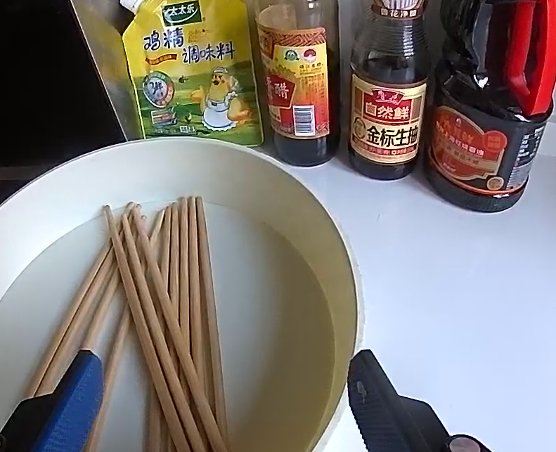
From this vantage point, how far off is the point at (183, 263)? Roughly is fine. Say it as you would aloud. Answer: Two hundred ninety-seven millimetres
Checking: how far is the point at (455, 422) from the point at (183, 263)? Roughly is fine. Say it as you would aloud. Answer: Two hundred thirteen millimetres
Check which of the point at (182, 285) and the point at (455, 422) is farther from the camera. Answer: The point at (182, 285)
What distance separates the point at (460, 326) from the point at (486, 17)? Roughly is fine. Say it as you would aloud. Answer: Two hundred eleven millimetres
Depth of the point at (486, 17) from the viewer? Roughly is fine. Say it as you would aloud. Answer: Two hundred forty millimetres
